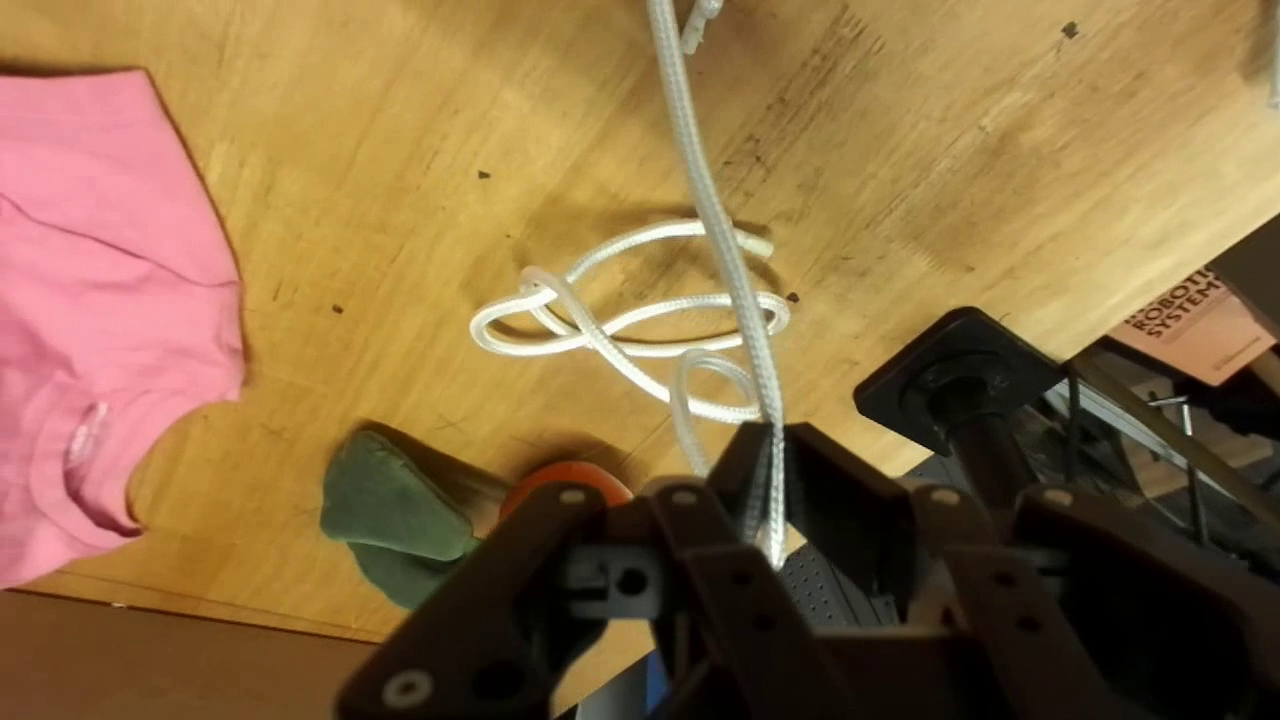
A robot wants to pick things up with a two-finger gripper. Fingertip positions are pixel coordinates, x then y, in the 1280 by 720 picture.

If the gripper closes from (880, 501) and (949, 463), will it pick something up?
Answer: No

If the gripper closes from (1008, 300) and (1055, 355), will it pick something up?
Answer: No

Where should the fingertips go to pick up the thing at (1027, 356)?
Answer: [[930, 461], [1033, 419]]

